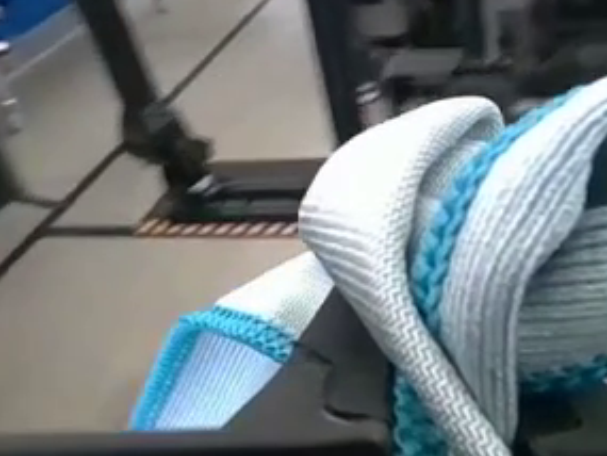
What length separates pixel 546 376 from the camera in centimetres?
6.9

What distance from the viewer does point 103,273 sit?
2282 mm

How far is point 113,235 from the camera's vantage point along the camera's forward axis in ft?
8.041

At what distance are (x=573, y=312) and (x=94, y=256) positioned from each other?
241.1cm

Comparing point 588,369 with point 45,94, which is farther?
point 45,94

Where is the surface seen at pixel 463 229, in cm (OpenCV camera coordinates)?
(1.7, 0.0, 7.3)

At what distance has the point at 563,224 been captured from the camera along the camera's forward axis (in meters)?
0.072

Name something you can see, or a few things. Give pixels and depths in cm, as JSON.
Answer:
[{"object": "light blue towel", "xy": [563, 263], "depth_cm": 7.4}]

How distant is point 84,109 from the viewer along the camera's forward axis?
3422 millimetres

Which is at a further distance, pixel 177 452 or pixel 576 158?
pixel 576 158

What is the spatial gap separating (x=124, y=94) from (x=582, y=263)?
0.791 m

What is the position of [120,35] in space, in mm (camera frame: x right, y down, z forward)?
(-205, -217, 773)

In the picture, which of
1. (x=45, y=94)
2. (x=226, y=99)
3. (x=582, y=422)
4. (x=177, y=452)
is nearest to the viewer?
(x=177, y=452)

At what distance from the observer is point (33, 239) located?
8.341 ft

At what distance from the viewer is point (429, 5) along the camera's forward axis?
281.0 cm

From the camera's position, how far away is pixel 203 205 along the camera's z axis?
35.95 inches

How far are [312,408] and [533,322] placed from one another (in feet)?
0.089
